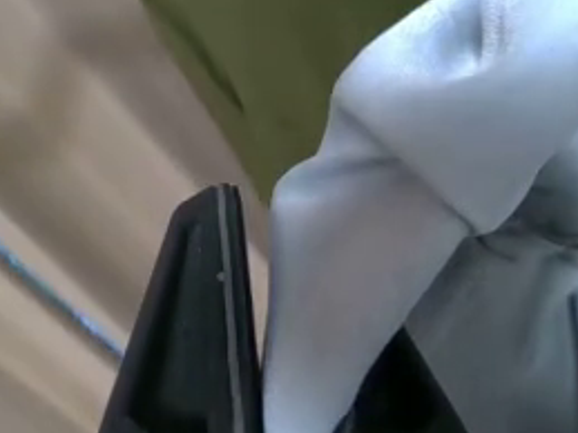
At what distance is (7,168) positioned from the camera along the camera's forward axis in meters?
0.654

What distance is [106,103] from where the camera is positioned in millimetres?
666

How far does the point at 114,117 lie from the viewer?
67.7 cm

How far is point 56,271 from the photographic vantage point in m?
0.750

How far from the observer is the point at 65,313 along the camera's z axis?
785mm

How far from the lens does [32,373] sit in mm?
808

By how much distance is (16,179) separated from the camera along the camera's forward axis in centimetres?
66.5
